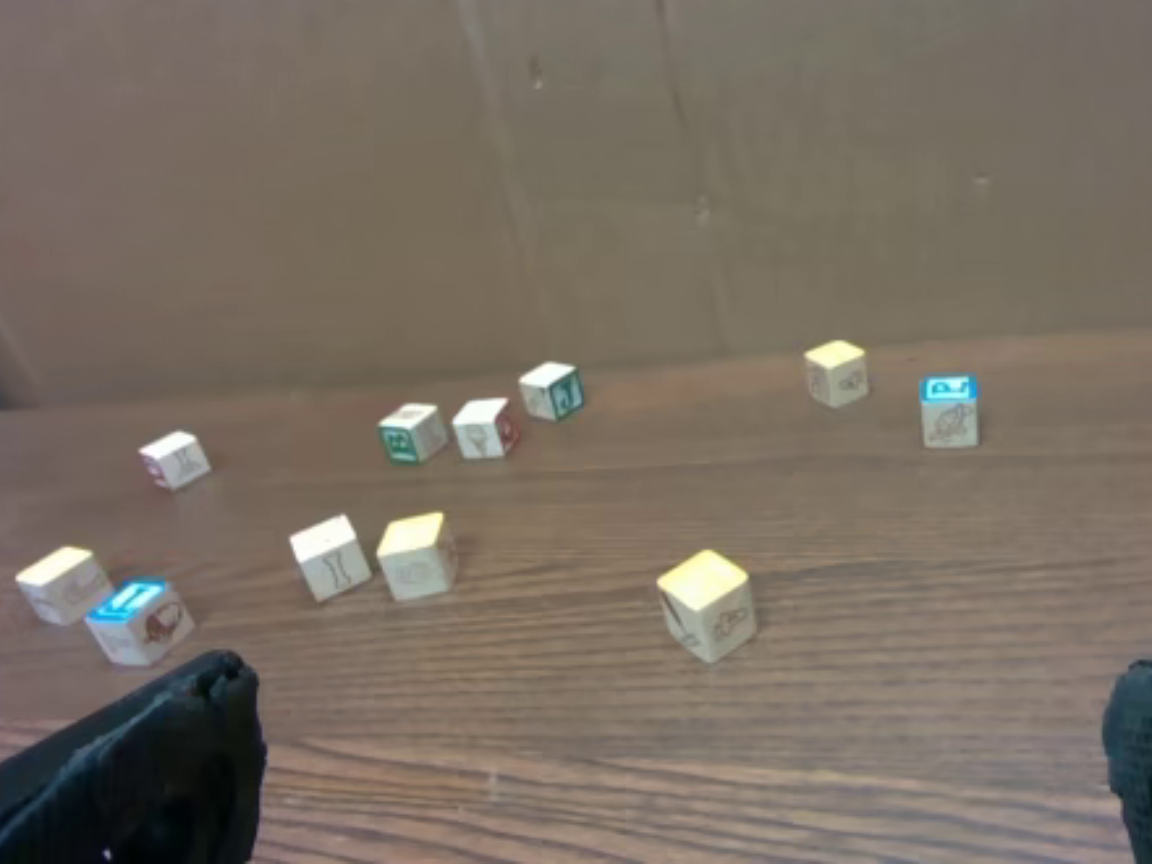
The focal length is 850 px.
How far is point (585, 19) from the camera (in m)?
0.561
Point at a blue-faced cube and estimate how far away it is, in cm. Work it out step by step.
Pixel: (142, 624)
Opposite edges: (116, 594), (165, 652)
Size in the image = √((165 − 116)² + (652 − 594)²) = 76 px
Actual size ≈ 3.8 cm
Depth = focal length × actual size ÷ size in the image = 850 × 3.8 ÷ 76 = 42.5 cm
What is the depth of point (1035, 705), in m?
0.308
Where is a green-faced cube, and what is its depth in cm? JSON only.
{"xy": [548, 383], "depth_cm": 58.4}
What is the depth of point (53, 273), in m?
0.811
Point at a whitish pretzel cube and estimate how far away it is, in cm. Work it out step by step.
Pixel: (705, 598)
Opposite edges: (681, 563), (737, 646)
Size in the image = √((737 − 681)² + (646 − 563)²) = 100 px
Actual size ≈ 4.2 cm
Depth = focal length × actual size ÷ size in the image = 850 × 4.2 ÷ 100 = 35.7 cm
